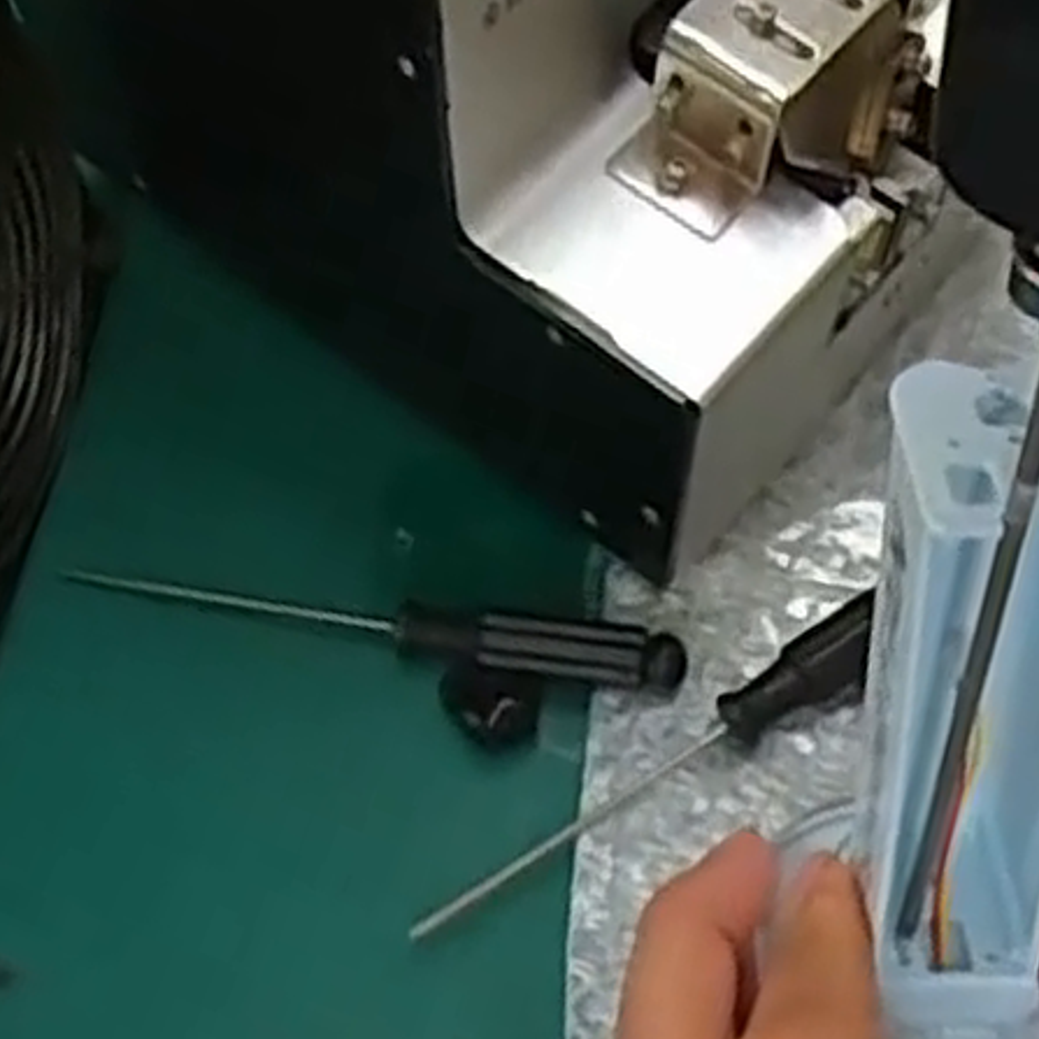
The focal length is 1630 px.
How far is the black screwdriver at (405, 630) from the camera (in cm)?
33.8
